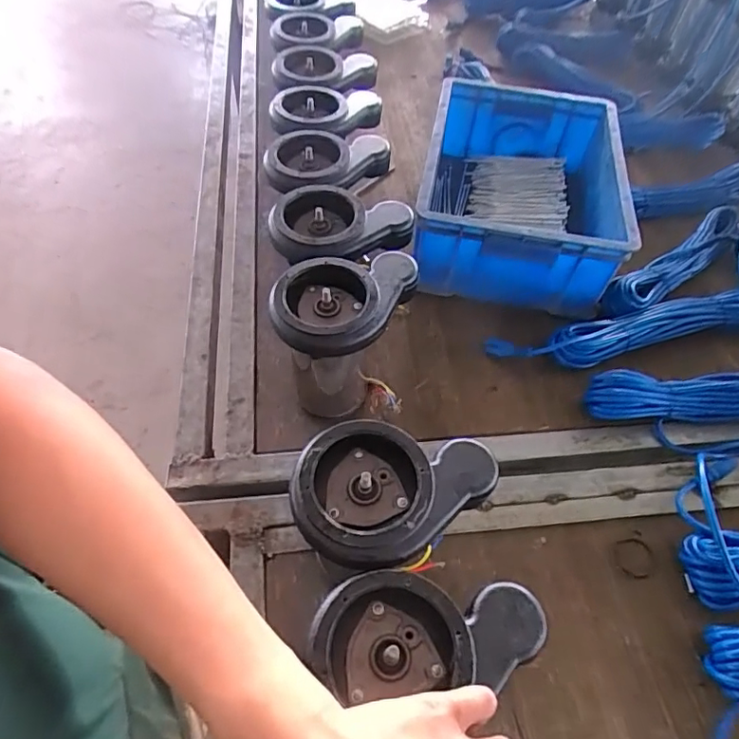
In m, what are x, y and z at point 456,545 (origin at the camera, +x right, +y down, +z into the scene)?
(0.098, 0.197, 0.602)

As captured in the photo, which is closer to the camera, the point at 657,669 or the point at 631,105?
the point at 657,669

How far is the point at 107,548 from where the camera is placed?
0.843ft

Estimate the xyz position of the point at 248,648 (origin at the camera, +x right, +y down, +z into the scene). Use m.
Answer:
(-0.061, 0.140, 0.268)

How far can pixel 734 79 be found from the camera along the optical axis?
122.3cm

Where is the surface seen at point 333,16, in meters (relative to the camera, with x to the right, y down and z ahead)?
(-0.068, -0.664, 1.002)

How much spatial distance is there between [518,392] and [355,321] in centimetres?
29.5

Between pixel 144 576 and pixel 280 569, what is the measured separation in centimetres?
34.1

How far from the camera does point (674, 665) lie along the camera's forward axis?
21.50 inches

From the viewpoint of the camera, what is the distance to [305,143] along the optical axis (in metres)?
0.73

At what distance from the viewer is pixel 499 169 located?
101.4cm

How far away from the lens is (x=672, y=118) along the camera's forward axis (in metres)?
1.22

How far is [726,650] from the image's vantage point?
517 millimetres

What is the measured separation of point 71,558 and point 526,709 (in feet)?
1.51

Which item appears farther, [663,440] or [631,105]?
[631,105]

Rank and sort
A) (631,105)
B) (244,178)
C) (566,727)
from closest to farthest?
(566,727) < (244,178) < (631,105)

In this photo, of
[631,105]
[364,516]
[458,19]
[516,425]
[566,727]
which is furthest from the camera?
[458,19]

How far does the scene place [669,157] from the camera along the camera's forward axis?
3.889ft

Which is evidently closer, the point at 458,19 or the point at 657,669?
the point at 657,669

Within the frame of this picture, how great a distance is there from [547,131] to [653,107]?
368 millimetres

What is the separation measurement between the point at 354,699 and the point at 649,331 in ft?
2.16

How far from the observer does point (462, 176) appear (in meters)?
1.03

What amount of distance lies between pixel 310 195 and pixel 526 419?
0.40 meters
